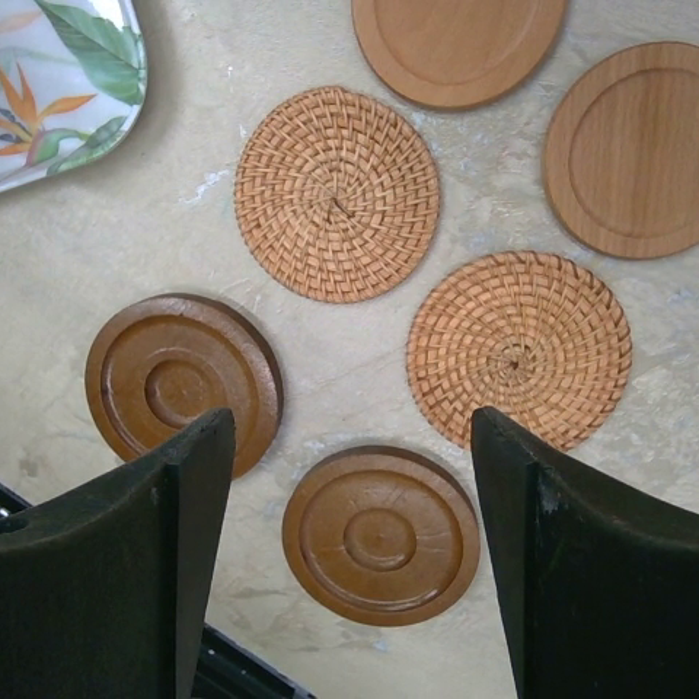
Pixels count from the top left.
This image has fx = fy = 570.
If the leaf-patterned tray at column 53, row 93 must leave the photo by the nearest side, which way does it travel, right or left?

Left.

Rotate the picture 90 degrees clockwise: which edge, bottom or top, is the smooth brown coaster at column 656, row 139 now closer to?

Bottom.

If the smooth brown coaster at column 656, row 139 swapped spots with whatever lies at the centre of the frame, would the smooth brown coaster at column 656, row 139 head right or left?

Left.

